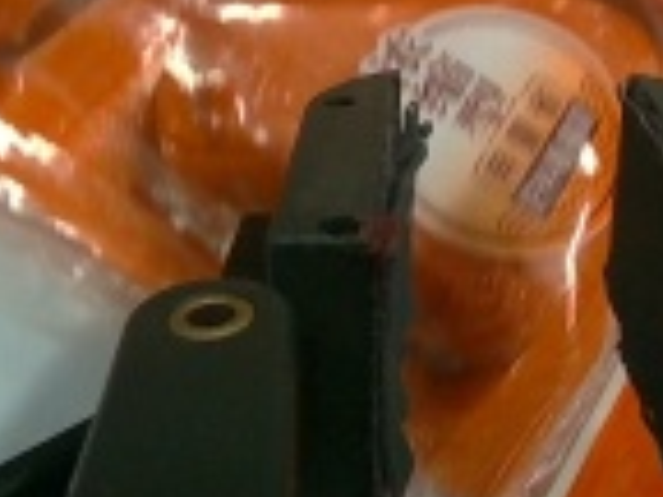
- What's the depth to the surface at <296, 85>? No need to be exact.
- Depth: 13cm.
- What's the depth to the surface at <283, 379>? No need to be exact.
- Depth: 7cm.
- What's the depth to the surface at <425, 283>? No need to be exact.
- Depth: 11cm.
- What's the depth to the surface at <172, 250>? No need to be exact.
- Depth: 13cm.
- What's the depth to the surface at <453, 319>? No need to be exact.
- Depth: 12cm.
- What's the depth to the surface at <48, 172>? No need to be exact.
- Depth: 13cm.
